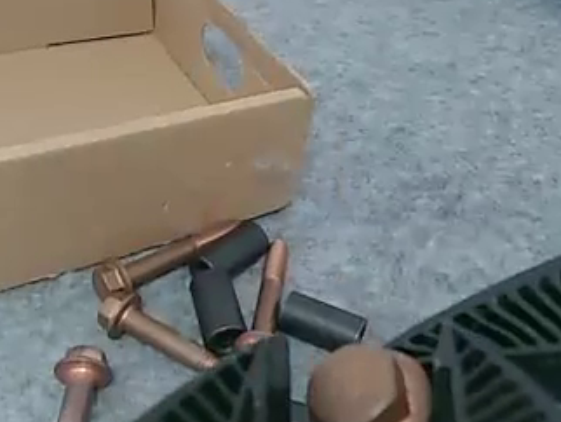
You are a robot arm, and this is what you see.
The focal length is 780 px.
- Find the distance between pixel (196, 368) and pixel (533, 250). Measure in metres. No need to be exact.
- 0.18 metres
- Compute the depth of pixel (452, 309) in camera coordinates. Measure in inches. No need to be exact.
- 6 inches
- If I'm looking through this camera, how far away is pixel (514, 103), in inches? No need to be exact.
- 20 inches
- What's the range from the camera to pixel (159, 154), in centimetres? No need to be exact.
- 33 centimetres
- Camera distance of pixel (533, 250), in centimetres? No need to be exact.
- 39 centimetres
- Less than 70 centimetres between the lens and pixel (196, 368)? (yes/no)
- Yes
